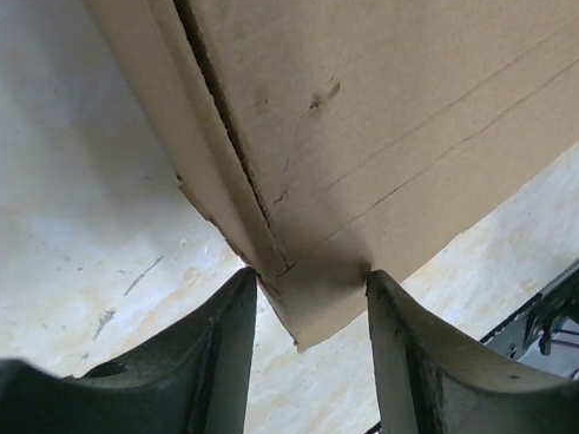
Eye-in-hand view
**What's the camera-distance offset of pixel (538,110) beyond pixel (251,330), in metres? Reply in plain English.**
Something like 0.025 m.

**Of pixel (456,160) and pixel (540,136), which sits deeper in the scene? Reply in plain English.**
It's pixel (540,136).

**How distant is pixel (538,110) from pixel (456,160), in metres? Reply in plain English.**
They're about 0.044 m apart.

